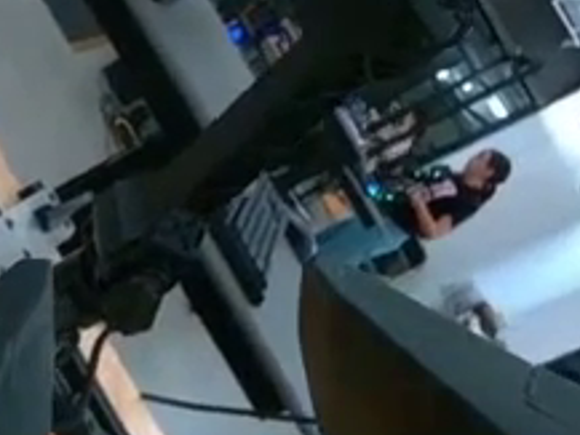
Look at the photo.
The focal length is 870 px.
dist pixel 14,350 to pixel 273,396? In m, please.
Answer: 1.024 meters
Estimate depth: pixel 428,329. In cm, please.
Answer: 8.8 centimeters
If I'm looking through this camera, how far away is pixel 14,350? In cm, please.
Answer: 7.7 centimeters
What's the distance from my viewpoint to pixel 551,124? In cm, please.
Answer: 512.1 centimeters
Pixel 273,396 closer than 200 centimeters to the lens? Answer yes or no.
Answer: yes
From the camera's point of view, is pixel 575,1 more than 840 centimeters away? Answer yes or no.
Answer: no
